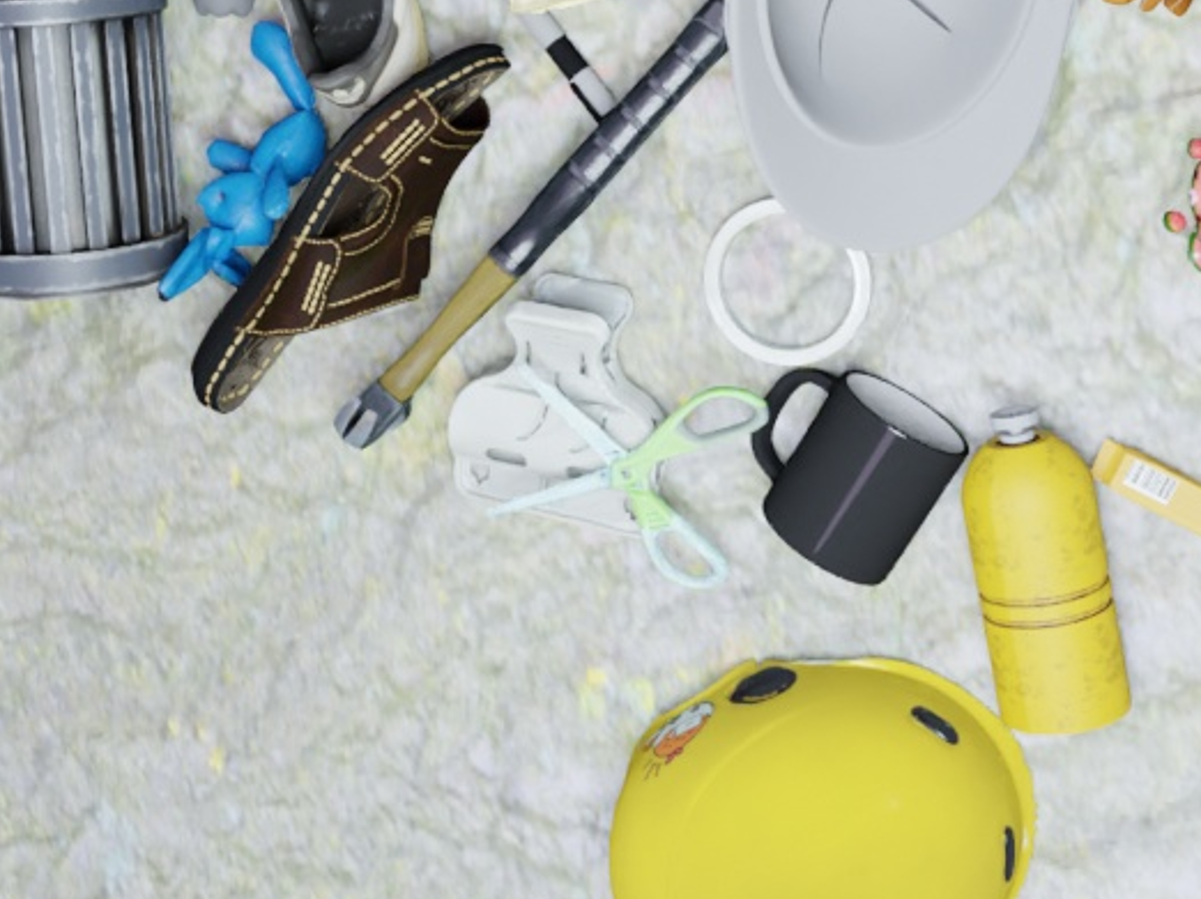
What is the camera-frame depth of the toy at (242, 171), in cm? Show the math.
Edge pixels: (273, 20), (168, 300)
Physical span across the line of sight ≈ 17.2 cm
Span in pixels = √((273 - 168)² + (300 - 20)²) = 299 px
Focal length ≈ 2110 px
Depth = focal length × physical span / span in pixels = 2110 × 17.2 / 299 = 121.4 cm
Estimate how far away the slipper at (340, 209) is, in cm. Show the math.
Edge pixels: (478, 43), (233, 410)
Physical span across the line of sight ≈ 24.8 cm
Span in pixels = √((478 - 233)² + (410 - 43)²) = 441 px
Depth = focal length × physical span / span in pixels = 2110 × 24.8 / 441 = 118.7 cm
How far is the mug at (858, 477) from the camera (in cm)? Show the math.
Edge pixels: (765, 397), (934, 507)
Physical span across the line of sight ≈ 10.9 cm
Span in pixels = √((934 - 765)² + (507 - 397)²) = 202 px
Depth = focal length × physical span / span in pixels = 2110 × 10.9 / 202 = 113.9 cm
